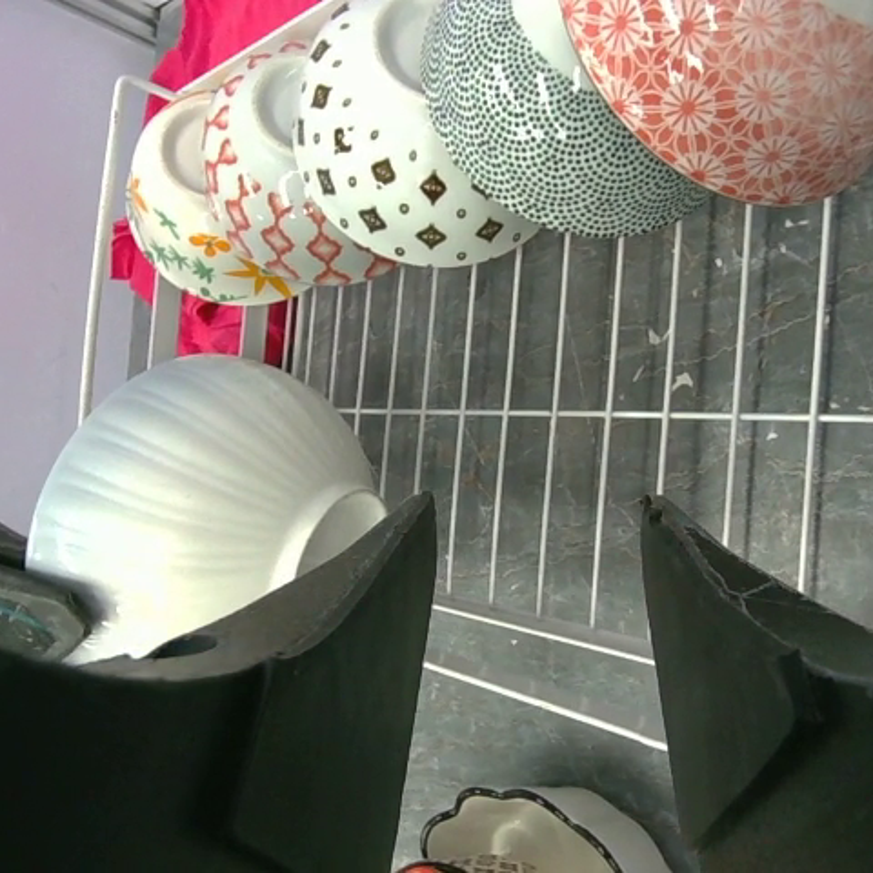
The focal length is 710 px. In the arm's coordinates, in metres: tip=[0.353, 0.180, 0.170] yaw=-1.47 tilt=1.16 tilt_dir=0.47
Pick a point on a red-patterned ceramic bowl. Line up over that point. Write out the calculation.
Red-patterned ceramic bowl: pixel (770, 99)
Spot straight below the gripper: (800, 525)
Offset right in the image ~ 0.040 m (as if seen from straight overhead; perspective puts the point's pixel left of the landing spot)
Offset up in the image ~ 0.098 m
Image right, in the arm's axes = (cos(yaw), sin(yaw)) = (cos(-1.47), sin(-1.47)) = (0.101, -0.995)
Image up, in the arm's axes = (-sin(yaw), cos(yaw)) = (0.995, 0.101)
Move = offset right * image right + offset up * image up = 0.040 * (0.101, -0.995) + 0.098 * (0.995, 0.101) = (0.102, -0.030) m
New position = tip + move = (0.353, 0.180) + (0.102, -0.030) = (0.455, 0.150) m
Distance to move = sqrt(0.102**2 + (-0.030)**2) = 0.106 m
Already lined up (within 0.02 m)? 0.106 >= 0.02, so no
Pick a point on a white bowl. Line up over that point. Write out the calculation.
White bowl: pixel (215, 481)
Spot straight below the gripper: (800, 525)
Offset right in the image ~ -0.102 m
Offset up in the image ~ 0.011 m
Image right, in the arm's axes = (cos(yaw), sin(yaw)) = (cos(-1.47), sin(-1.47)) = (0.101, -0.995)
Image up, in the arm's axes = (-sin(yaw), cos(yaw)) = (0.995, 0.101)
Move = offset right * image right + offset up * image up = -0.102 * (0.101, -0.995) + 0.011 * (0.995, 0.101) = (0.001, 0.103) m
New position = tip + move = (0.353, 0.180) + (0.001, 0.103) = (0.354, 0.283) m
Distance to move = sqrt(0.001**2 + 0.103**2) = 0.103 m
Already lined up (within 0.02 m)? 0.103 >= 0.02, so no
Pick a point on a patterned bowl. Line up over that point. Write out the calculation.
Patterned bowl: pixel (179, 237)
Spot straight below the gripper: (800, 525)
Offset right in the image ~ -0.254 m
Offset up in the image ~ 0.141 m
Image right, in the arm's axes = (cos(yaw), sin(yaw)) = (cos(-1.47), sin(-1.47)) = (0.101, -0.995)
Image up, in the arm's axes = (-sin(yaw), cos(yaw)) = (0.995, 0.101)
Move = offset right * image right + offset up * image up = -0.254 * (0.101, -0.995) + 0.141 * (0.995, 0.101) = (0.115, 0.267) m
New position = tip + move = (0.353, 0.180) + (0.115, 0.267) = (0.468, 0.447) m
Distance to move = sqrt(0.115**2 + 0.267**2) = 0.291 m
Already lined up (within 0.02 m)? 0.291 >= 0.02, so no
